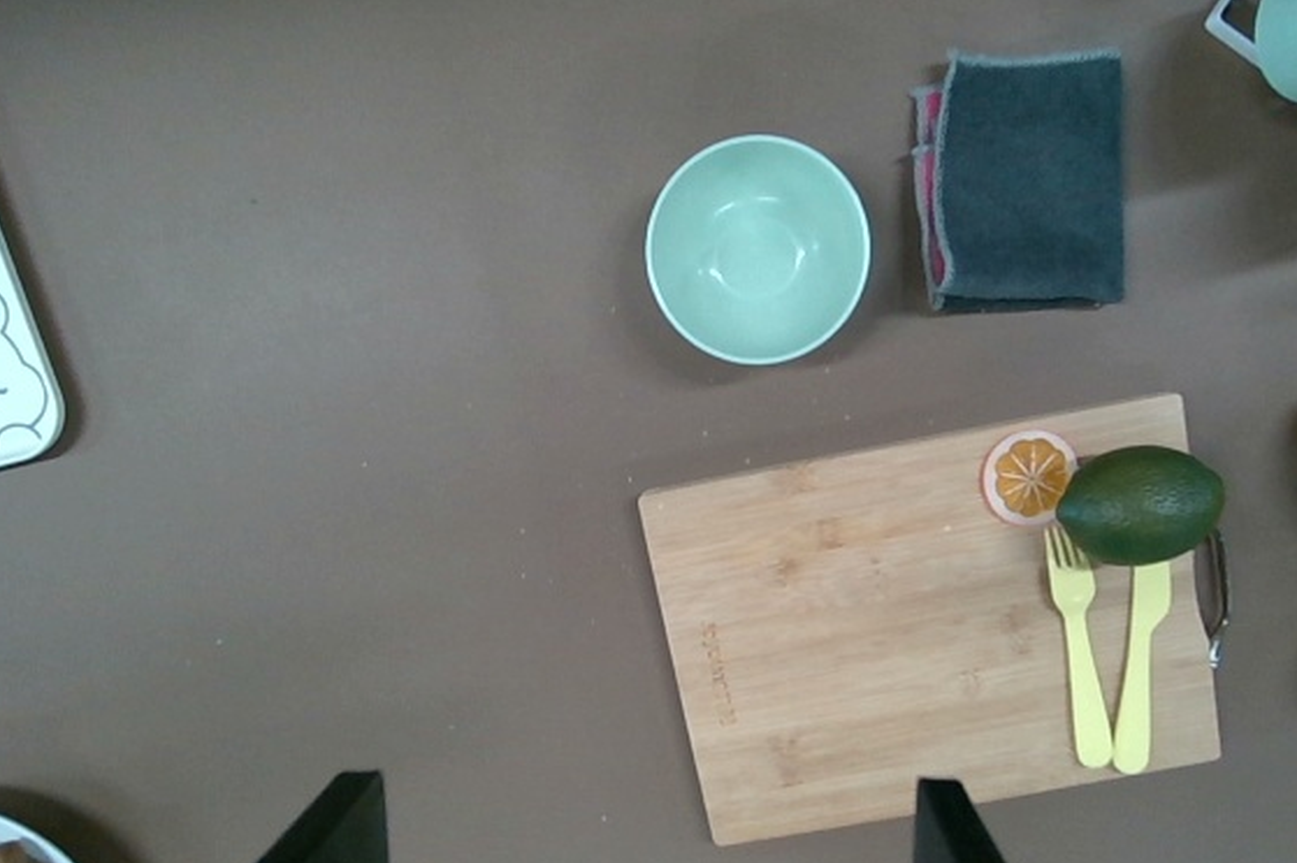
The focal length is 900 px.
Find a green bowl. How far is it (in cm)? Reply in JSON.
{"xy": [755, 237], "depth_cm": 51.9}
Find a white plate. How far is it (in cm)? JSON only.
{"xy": [45, 850], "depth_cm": 57.6}
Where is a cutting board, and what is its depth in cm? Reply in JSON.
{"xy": [864, 629], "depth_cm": 55.6}
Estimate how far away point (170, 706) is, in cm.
59.3
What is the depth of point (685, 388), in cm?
54.9
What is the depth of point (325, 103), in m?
0.528
